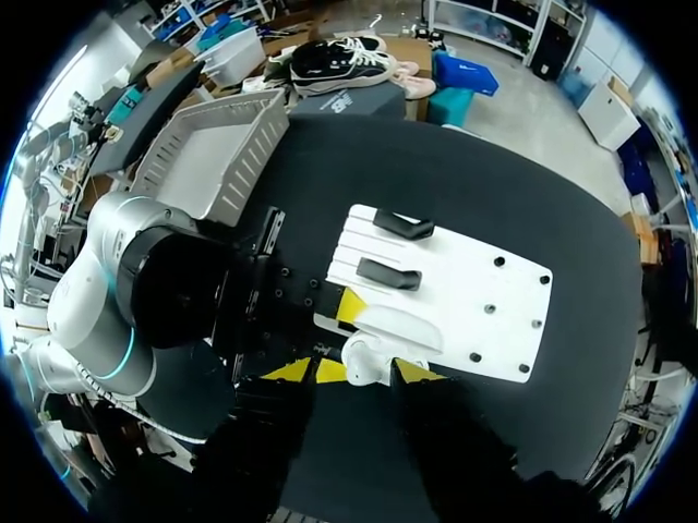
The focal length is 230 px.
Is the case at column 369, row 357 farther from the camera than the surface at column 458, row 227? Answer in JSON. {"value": false}
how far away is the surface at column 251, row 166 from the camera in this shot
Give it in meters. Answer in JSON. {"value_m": 0.296}
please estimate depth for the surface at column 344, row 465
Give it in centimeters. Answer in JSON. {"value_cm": 23.9}
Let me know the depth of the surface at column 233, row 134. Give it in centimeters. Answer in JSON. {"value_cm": 36.2}
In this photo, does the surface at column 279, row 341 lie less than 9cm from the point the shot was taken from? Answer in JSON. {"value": false}
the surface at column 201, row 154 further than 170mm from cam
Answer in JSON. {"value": true}
